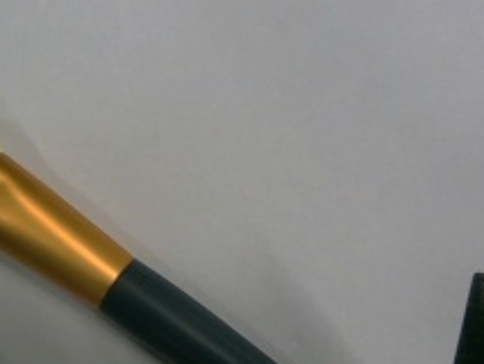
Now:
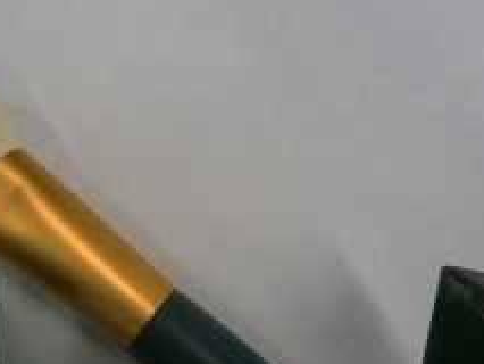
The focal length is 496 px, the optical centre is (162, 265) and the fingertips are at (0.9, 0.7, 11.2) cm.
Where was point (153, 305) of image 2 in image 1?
[117, 273]
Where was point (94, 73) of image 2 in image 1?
[62, 90]
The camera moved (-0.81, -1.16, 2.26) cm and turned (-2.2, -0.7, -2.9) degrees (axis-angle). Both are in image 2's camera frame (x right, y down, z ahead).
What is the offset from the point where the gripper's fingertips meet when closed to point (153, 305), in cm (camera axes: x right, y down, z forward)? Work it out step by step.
Same point in image 1: (117, 273)
Lens distortion: small
Without the rotation = (117, 273) rotated by (2.2, 0.7, 2.9) degrees = (123, 252)
Shift in y = 252 − 305 = -53 px
Pixels from centre = 252 − 265 = -13 px
Depth = (focal length × move down − pixels from centre × move ahead) ÷ shift = (496 × (-1.16) − (-13) × 2.26) ÷ (-53) = (-575.36 − (-29.38)) ÷ (-53) = -545.98 ÷ (-53) = 10.3 cm
Right of the camera = (x − centre x) × depth ÷ focal length = (153 − 162) × 10.3 ÷ 496 = -0.2 cm
Down from the camera = (y − centre y) × depth ÷ focal length = (305 − 265) × 10.3 ÷ 496 = 0.8 cm
From the fingertips = (right, down, depth) − fingertips = (-0.2, 0.8, 10.3) − (0.9, 0.7, 11.2) = (-1.1, 0.1, -0.9) cm
Would closing now pinch that exact spot? yes
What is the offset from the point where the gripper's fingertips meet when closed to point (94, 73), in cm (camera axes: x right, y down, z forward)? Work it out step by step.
Same point in image 1: (62, 90)
Lens distortion: small
Without the rotation = (62, 90) rotated by (2.2, 0.7, 2.9) degrees = (76, 64)
Shift in x = 76 − 94 = -18 px
Pixels from centre = 76 − 162 = -86 px
Depth = (focal length × move right − pixels from centre × move ahead) ÷ shift = (496 × (-0.81) − (-86) × 2.26) ÷ (-18) = (-401.76 − (-194.36)) ÷ (-18) = -207.4 ÷ (-18) = 11.5 cm
Right of the camera = (x − centre x) × depth ÷ focal length = (94 − 162) × 11.5 ÷ 496 = -1.6 cm
Down from the camera = (y − centre y) × depth ÷ focal length = (73 − 265) × 11.5 ÷ 496 = -4.5 cm
From the fingertips = (right, down, depth) − fingertips = (-1.6, -4.5, 11.5) − (0.9, 0.7, 11.2) = (-2.5, -5.2, 0.3) cm
Would closing now pinch that exact spot? no
